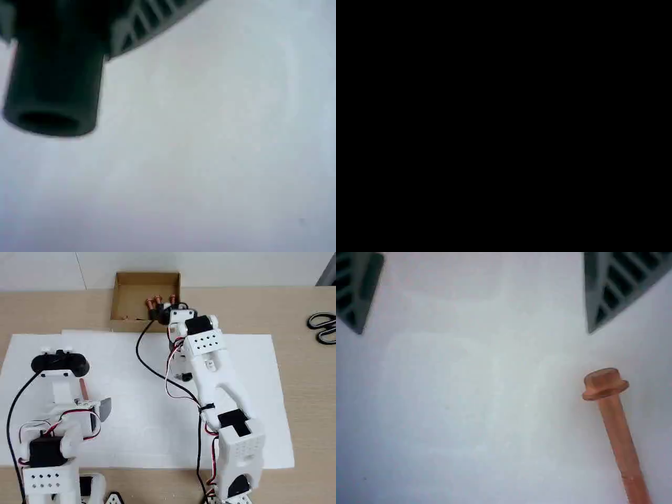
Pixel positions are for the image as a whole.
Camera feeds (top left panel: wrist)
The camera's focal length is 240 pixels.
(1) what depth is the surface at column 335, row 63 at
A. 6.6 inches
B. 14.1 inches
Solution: A
